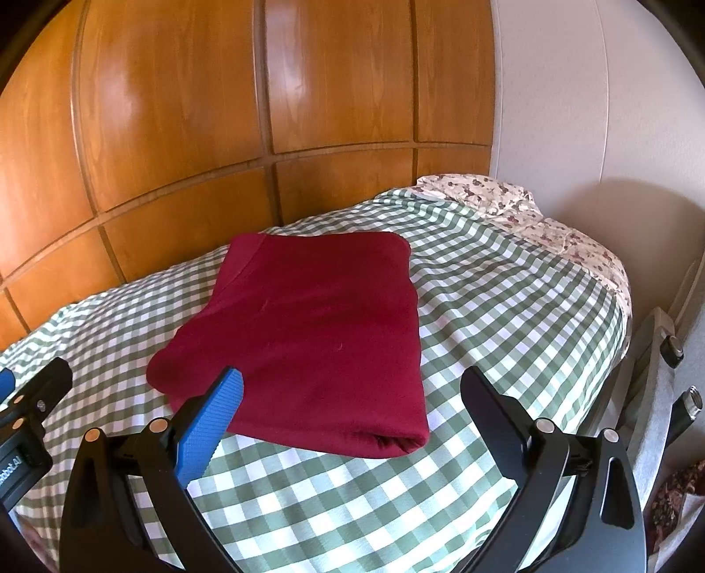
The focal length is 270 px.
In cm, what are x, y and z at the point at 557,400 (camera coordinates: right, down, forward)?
(21.8, 11.1, 21.4)

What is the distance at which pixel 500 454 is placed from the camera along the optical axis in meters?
0.067

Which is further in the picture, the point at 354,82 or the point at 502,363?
the point at 354,82

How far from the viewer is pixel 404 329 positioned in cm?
22.0

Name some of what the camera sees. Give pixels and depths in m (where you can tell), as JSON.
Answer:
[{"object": "white wall", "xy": [595, 109]}, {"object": "dark red garment", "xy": [309, 335], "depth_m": 0.207}, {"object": "green-and-white checked bed cover", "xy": [507, 308], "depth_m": 0.327}, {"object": "flowered pillow", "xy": [507, 198], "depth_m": 0.622}]

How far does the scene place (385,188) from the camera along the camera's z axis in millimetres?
700

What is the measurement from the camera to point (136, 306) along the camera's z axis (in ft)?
1.134

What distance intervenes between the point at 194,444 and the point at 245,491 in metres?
0.146

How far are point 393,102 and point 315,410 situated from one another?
2.303 ft

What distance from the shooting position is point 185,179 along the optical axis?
1.466 ft

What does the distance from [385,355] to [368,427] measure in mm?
55

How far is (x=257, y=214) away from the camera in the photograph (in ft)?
1.874

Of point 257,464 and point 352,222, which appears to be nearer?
point 257,464

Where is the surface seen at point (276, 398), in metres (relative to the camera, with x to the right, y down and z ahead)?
(-0.050, 0.067, 0.167)

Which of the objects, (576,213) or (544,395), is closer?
(544,395)

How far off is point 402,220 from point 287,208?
263mm

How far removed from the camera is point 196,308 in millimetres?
338

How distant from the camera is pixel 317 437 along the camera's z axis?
6.44 inches
